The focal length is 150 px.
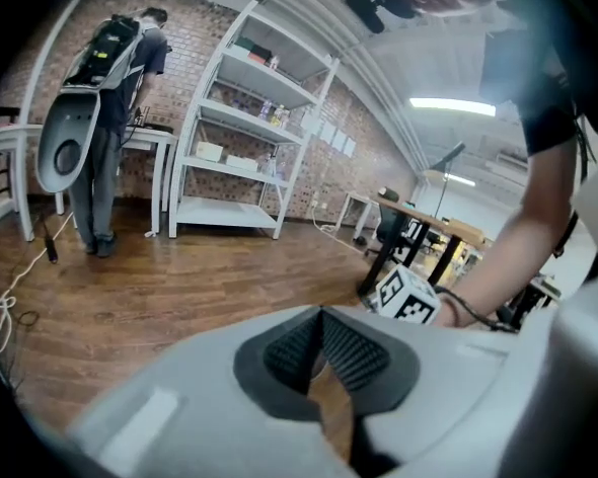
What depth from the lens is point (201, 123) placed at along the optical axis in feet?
3.746

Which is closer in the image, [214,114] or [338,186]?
[214,114]

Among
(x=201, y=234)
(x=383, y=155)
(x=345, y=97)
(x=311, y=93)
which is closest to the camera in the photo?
(x=201, y=234)

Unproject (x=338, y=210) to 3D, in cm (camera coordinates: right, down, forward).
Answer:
(73.0, -54.3, 276.8)

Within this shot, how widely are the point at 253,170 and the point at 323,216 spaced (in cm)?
166.3

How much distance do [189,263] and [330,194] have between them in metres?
2.249

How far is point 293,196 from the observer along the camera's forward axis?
213.5cm

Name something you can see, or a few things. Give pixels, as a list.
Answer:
- table (429, 223)

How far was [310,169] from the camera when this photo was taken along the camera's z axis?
206.7 cm

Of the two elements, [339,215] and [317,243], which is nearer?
[317,243]

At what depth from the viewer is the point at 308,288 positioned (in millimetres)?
1049

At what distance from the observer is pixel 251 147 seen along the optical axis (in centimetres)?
152.2

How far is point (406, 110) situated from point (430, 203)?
3280 mm

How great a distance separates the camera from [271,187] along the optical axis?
189.4 cm

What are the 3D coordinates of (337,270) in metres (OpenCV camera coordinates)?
(0.349, 0.299, 1.375)

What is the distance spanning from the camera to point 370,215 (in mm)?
3327

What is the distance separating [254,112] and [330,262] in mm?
1794

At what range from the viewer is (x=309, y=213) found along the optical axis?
243.4 centimetres
